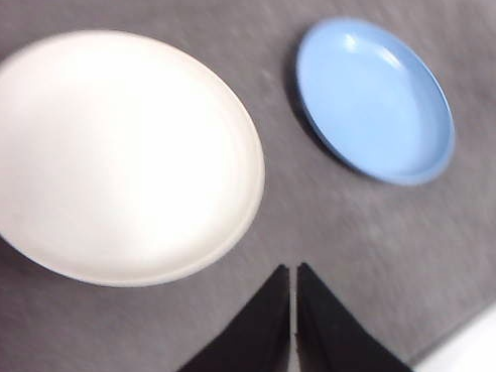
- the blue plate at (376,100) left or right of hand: right
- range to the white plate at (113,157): 34 centimeters
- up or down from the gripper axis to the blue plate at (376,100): down
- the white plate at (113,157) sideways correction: left by 14 centimeters
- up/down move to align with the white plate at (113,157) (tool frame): down by 4 centimeters
